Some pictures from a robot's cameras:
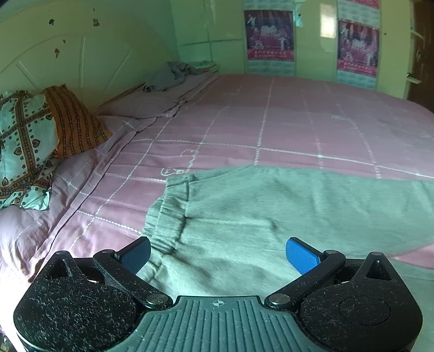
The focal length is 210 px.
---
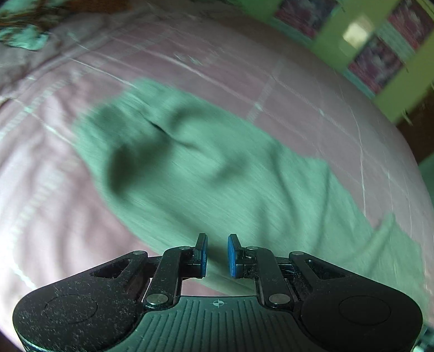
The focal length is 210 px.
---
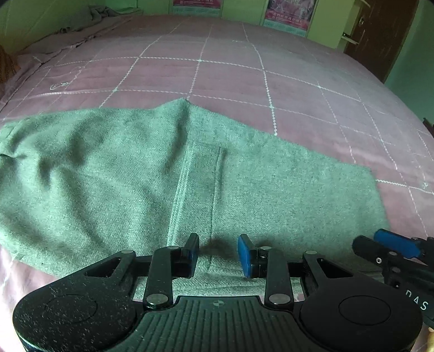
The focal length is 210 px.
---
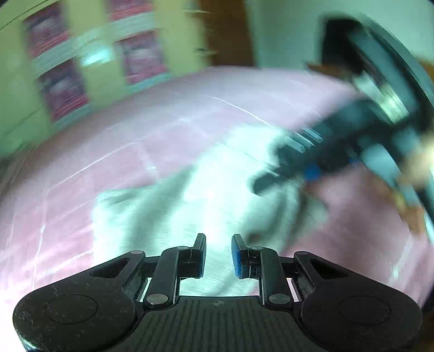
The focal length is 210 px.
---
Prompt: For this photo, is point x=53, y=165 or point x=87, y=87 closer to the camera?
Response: point x=53, y=165

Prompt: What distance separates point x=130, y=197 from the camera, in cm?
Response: 31.3 centimetres

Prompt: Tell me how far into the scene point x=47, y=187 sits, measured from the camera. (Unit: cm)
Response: 43.8 centimetres

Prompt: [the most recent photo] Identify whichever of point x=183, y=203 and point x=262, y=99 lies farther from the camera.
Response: point x=262, y=99

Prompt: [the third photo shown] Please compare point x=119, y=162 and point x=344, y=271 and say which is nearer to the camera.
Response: point x=344, y=271

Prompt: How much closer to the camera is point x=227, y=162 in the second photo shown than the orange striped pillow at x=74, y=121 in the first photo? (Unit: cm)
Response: 23.4 centimetres

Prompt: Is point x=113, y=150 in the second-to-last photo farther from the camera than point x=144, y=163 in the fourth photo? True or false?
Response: false

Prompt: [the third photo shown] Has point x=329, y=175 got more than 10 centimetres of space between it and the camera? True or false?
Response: true

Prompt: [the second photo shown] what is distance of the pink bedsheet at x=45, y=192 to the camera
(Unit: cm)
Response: 16.2 centimetres

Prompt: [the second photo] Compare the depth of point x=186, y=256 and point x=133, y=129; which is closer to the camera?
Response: point x=186, y=256

